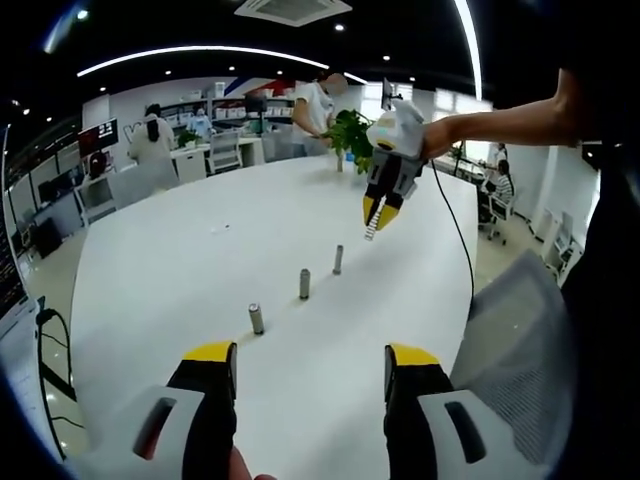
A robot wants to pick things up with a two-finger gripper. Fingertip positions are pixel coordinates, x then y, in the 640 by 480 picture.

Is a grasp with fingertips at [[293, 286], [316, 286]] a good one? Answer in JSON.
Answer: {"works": true}

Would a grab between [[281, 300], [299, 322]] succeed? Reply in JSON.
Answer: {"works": false, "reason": "misses"}

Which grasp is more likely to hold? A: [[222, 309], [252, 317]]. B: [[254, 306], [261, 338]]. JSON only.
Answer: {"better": "B", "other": "finger_hits_object"}

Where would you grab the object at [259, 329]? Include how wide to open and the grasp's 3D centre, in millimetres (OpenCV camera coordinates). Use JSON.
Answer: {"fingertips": [[241, 318], [275, 324]], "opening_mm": 49, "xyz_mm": [-77, 96, 263]}

